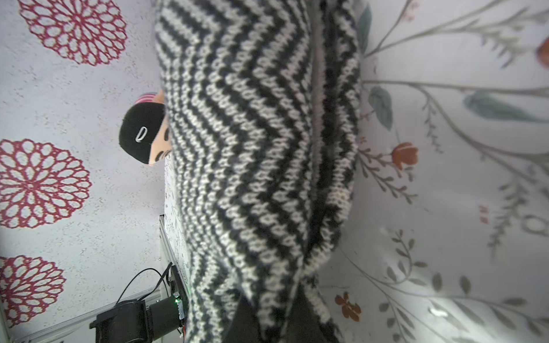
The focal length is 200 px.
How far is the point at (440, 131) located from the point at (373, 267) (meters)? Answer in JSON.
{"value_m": 0.075}
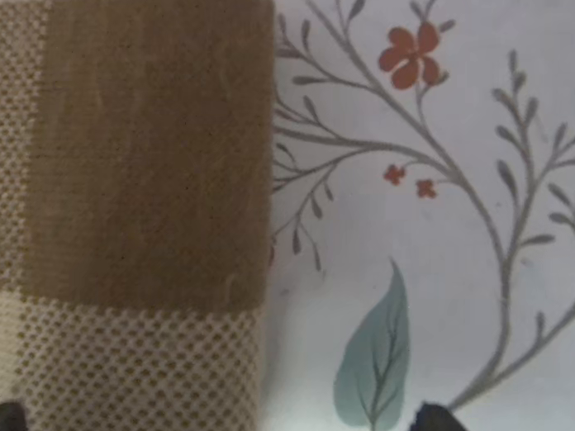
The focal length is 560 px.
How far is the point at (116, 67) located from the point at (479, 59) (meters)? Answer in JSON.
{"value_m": 0.073}
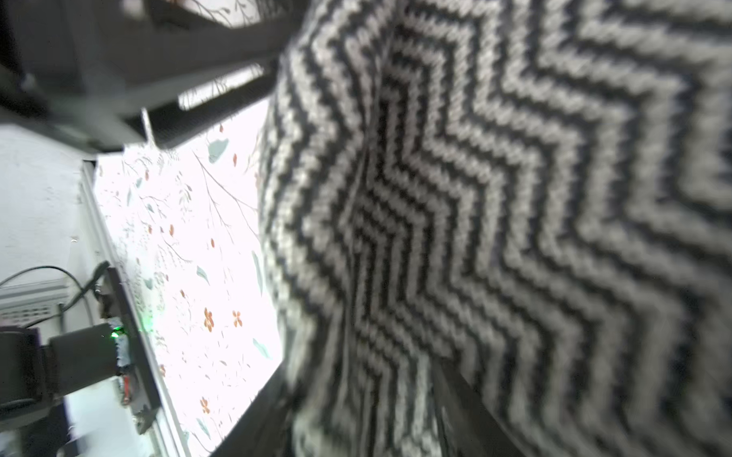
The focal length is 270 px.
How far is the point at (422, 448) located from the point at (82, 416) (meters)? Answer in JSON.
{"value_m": 0.803}
